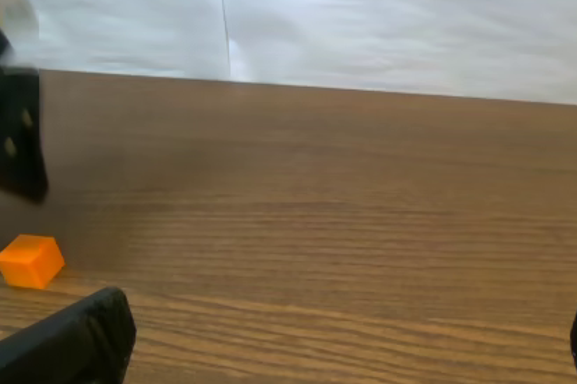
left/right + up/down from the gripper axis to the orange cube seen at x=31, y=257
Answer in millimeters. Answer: You'd move 222 millimeters left and 122 millimeters down.
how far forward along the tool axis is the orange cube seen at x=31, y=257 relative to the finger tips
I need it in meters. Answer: 0.17 meters in the pointing direction.
